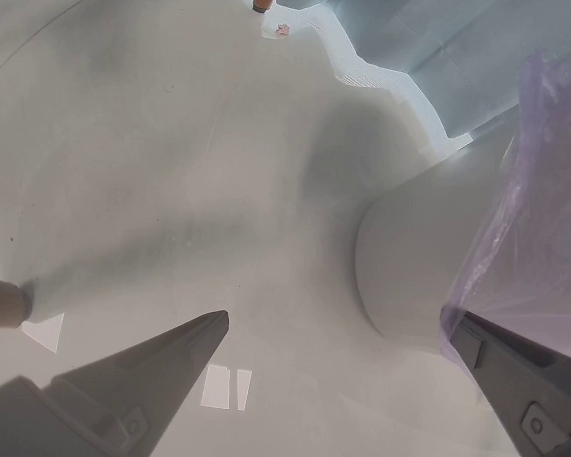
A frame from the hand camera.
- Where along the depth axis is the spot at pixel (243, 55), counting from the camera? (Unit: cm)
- 22.9 cm
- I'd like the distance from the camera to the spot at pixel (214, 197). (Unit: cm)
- 18.3 cm
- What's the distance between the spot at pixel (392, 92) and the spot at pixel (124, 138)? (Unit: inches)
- 16.0 in
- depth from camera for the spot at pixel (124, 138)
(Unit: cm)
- 16.1 cm
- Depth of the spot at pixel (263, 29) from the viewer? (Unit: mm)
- 252 mm
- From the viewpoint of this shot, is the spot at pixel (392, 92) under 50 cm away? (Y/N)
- Y
